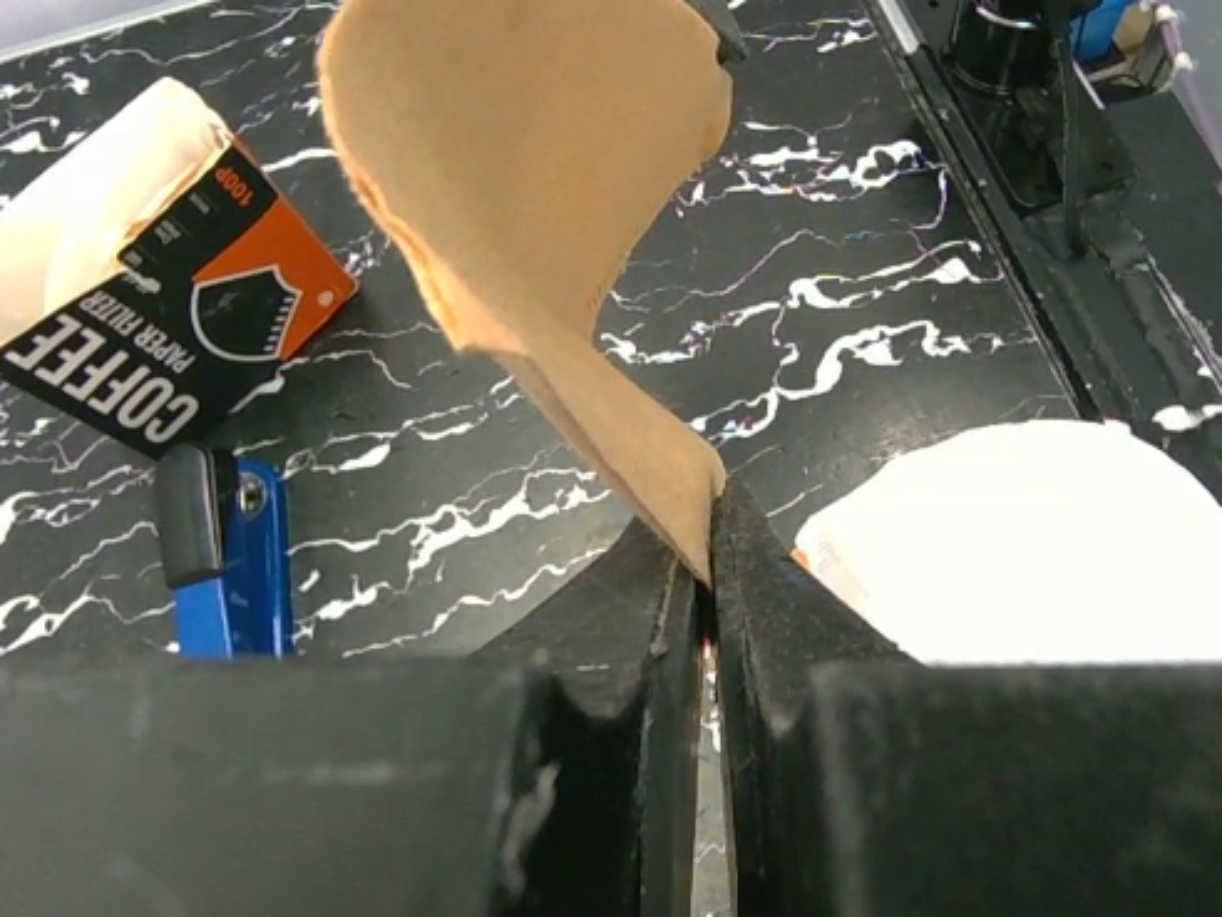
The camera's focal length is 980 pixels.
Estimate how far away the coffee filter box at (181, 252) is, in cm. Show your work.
True size ~ 13.0 cm
Edges: (26, 388), (267, 177)
Size in the image = sqrt((267 - 26)**2 + (388 - 177)**2) = 320 px
Depth = focal length * true size / size in the image = 980 * 13.0 / 320 = 39.8 cm
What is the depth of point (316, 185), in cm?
55.8
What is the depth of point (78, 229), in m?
0.403
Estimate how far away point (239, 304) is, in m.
0.461
